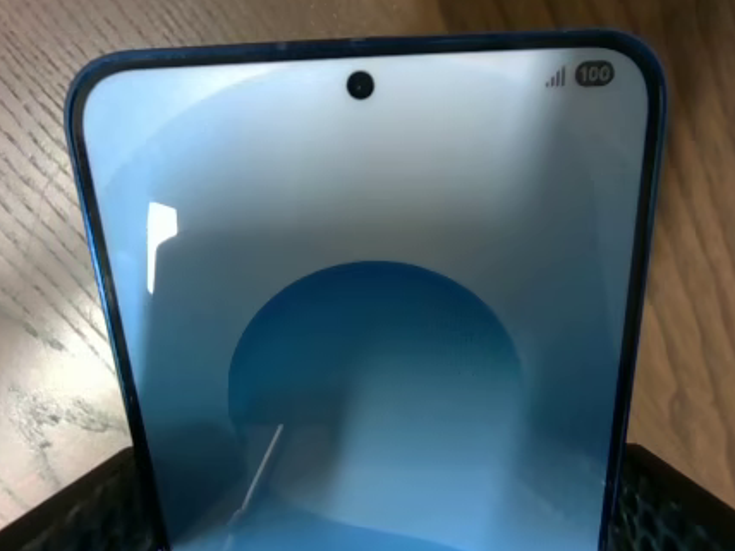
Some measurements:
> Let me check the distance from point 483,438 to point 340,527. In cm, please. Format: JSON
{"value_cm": 2.8}
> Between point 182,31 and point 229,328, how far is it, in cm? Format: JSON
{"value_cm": 13.9}
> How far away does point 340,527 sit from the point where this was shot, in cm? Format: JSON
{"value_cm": 8.9}
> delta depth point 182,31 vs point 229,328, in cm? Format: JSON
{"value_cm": 10.1}
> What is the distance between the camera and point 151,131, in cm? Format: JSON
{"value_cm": 7.0}
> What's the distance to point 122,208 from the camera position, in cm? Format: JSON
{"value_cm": 7.4}
